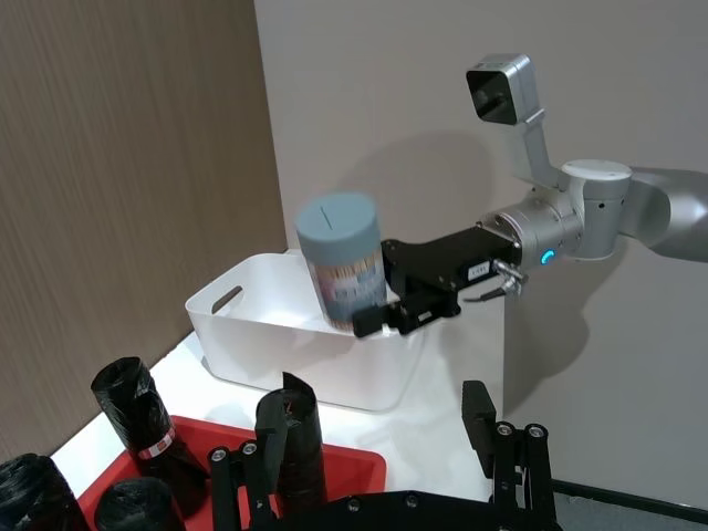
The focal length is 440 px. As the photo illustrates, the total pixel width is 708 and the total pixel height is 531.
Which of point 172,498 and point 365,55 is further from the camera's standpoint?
point 365,55

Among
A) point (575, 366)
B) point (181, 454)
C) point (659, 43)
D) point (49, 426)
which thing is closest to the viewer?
point (181, 454)

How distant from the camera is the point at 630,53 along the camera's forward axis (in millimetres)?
685

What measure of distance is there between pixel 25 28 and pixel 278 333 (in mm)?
413

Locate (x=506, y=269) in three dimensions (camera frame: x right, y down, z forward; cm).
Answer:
(11.4, 0.8, 33.1)

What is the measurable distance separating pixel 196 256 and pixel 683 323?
92.8cm

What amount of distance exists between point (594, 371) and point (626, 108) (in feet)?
1.803

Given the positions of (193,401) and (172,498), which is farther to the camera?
(193,401)

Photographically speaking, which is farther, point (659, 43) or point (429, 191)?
point (429, 191)

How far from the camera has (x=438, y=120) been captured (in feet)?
2.665

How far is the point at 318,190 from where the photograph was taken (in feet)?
3.096

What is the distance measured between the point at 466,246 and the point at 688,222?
0.189m

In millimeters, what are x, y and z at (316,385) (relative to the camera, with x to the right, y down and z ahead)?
(-49, 156, 540)

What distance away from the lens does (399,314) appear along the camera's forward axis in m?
0.286

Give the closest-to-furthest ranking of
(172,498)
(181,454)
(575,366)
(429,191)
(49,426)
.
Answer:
(172,498)
(181,454)
(49,426)
(429,191)
(575,366)

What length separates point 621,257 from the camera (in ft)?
2.727

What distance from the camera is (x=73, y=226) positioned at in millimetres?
508

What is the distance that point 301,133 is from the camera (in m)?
0.905

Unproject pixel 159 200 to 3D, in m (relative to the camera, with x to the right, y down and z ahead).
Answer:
(-0.288, -0.086, 0.637)

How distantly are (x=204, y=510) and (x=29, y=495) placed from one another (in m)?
0.176

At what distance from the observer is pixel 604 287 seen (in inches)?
34.12

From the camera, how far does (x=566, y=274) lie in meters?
0.879

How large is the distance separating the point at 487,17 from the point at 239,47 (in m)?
0.440
